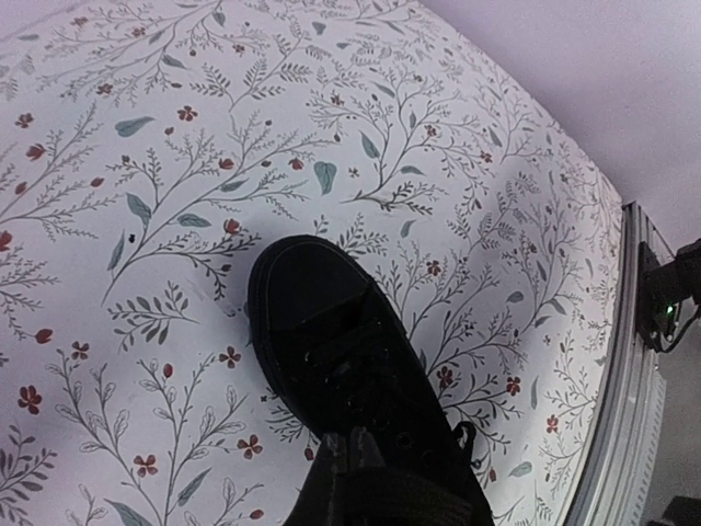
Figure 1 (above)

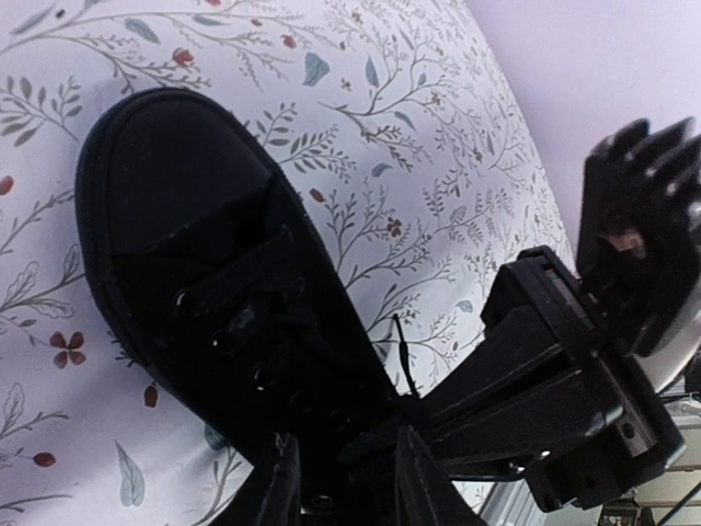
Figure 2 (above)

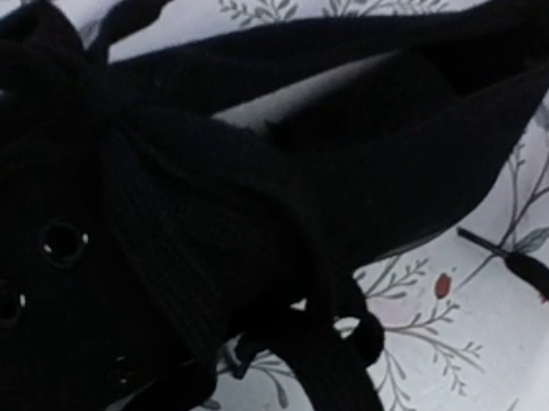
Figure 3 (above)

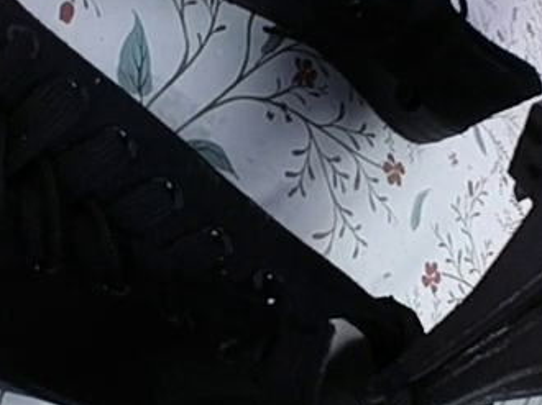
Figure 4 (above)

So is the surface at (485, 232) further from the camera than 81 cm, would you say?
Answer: no
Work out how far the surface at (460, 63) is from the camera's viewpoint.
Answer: The estimated depth of the surface at (460, 63) from the camera is 24.2 cm.
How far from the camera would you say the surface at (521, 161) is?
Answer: The surface at (521, 161) appears at a camera distance of 16.3 cm.
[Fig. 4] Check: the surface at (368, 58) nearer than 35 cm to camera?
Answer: yes
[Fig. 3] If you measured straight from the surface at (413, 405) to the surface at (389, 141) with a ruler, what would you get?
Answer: The estimated distance from the surface at (389, 141) to the surface at (413, 405) is 8.7 cm.
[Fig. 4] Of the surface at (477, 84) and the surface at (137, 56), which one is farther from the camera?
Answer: Out of the surface at (137, 56) and the surface at (477, 84), the one further from the camera is the surface at (477, 84).
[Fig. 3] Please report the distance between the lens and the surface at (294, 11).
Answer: The estimated depth of the surface at (294, 11) from the camera is 17.8 cm.
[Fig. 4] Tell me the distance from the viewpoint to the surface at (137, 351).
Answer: The surface at (137, 351) has a depth from the camera of 13.1 cm.
